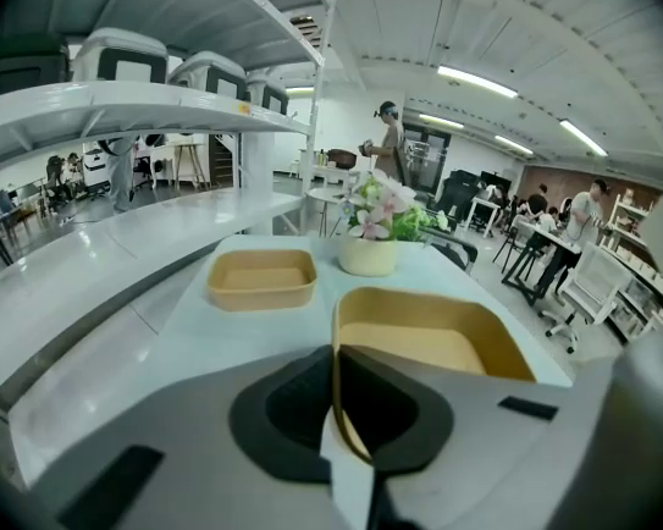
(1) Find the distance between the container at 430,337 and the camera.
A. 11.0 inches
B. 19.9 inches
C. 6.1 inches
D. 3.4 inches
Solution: C
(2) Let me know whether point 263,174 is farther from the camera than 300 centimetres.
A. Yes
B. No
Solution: B
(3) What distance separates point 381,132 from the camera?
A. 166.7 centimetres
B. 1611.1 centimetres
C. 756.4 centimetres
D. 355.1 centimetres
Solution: D
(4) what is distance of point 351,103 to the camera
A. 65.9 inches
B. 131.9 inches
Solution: B
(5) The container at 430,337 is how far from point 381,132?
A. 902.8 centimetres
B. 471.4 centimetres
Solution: B
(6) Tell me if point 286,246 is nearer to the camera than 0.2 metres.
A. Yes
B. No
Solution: B
